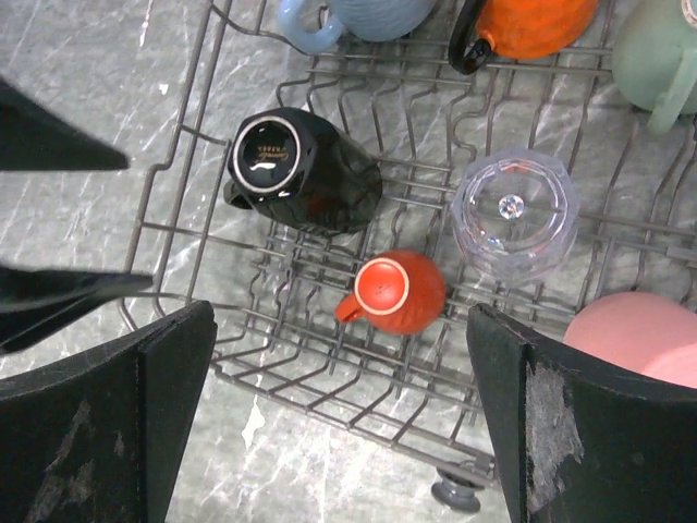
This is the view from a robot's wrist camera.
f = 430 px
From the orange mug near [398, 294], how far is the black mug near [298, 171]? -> 0.101 m
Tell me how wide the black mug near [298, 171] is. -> 0.071 m
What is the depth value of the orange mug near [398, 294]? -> 0.280 m
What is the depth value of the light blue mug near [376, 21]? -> 0.327 m
